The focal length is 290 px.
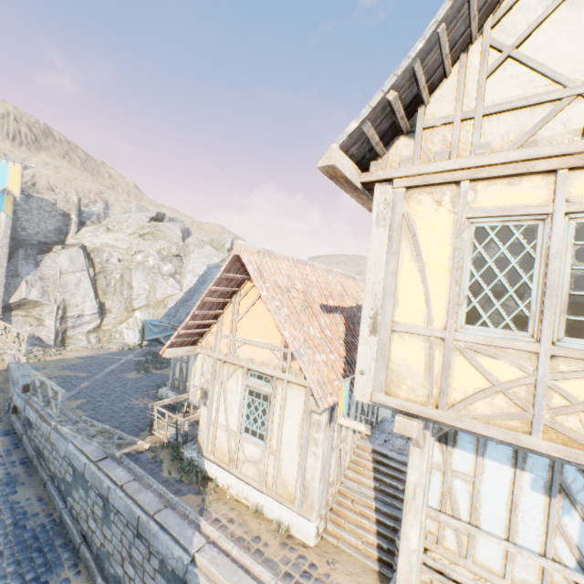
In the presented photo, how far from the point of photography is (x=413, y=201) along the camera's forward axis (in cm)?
382

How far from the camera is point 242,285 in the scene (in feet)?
25.4

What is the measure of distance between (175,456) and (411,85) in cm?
1042

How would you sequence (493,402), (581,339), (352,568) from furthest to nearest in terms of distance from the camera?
(352,568)
(493,402)
(581,339)

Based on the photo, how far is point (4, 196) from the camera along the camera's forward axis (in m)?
6.05

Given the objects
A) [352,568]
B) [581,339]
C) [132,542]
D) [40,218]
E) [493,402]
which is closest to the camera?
[581,339]

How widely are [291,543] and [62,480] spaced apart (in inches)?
309

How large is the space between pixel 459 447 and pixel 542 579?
1959mm

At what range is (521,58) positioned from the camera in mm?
3207

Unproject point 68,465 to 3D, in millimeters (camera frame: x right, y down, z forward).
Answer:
(-6906, 5381, 9039)

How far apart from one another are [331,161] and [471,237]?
188 centimetres

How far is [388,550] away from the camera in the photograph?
19.9 ft

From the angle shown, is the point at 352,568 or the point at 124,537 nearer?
the point at 352,568

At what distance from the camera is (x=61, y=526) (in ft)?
28.4

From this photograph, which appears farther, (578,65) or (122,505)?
(122,505)

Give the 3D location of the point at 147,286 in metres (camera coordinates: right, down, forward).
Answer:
(-17.21, -0.71, 34.75)

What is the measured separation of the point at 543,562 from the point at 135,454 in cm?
960

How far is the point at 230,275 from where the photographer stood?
7066 millimetres

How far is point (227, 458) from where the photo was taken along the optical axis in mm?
7973

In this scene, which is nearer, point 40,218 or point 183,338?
point 183,338

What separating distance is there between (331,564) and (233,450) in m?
3.34

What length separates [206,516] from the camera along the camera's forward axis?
22.2ft

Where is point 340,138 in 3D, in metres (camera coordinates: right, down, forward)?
(0.60, -1.87, 3.56)
